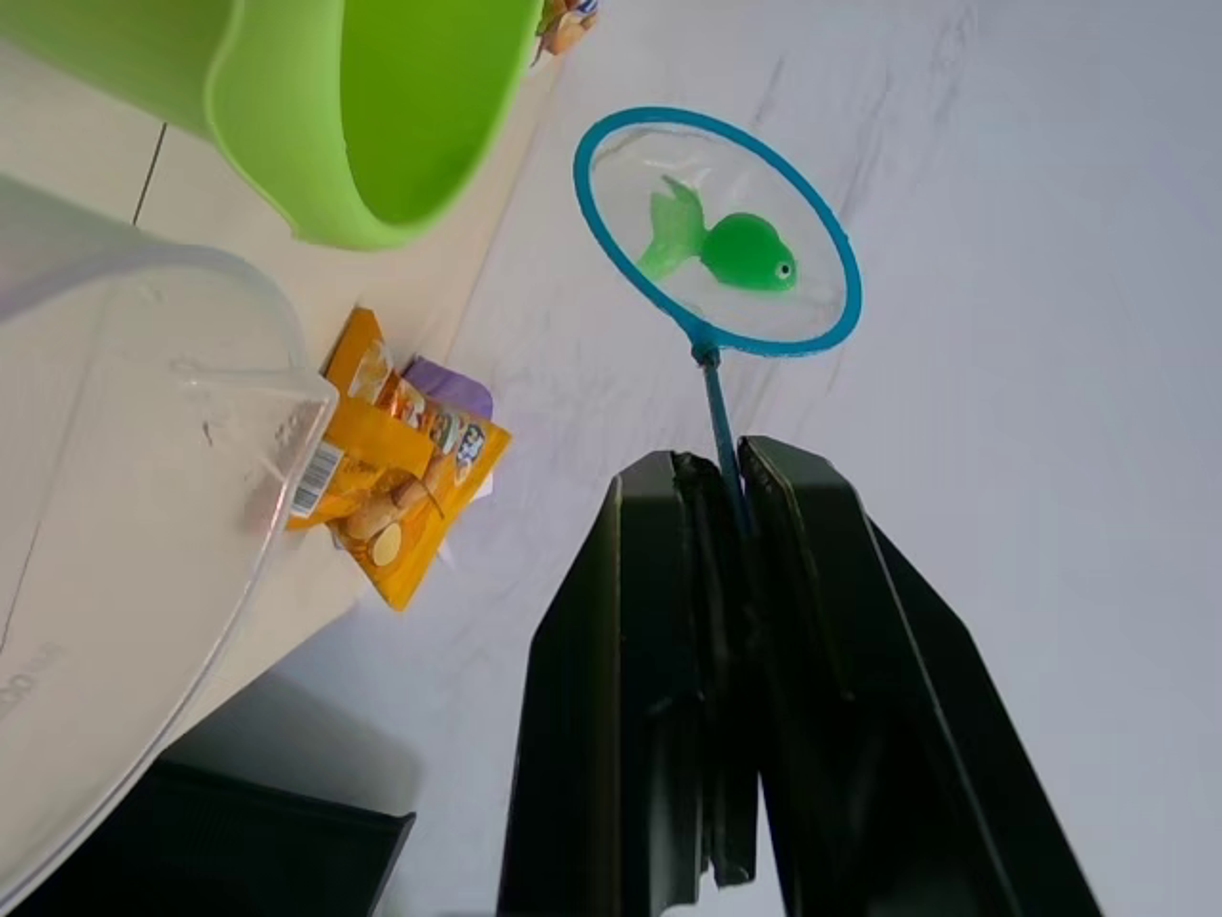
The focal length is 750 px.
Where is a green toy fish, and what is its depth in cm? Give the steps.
Pixel: (745, 253)
Opposite edges: (654, 226), (792, 258)
Size in pixels = √((792 − 654)² + (258 − 226)²) = 142 px
True size ≈ 3.4 cm
Distance from the camera = focal length × true size / size in pixels = 750 × 3.4 / 142 = 18.0 cm
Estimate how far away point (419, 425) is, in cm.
43.3
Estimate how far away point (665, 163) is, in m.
0.18
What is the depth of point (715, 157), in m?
0.19
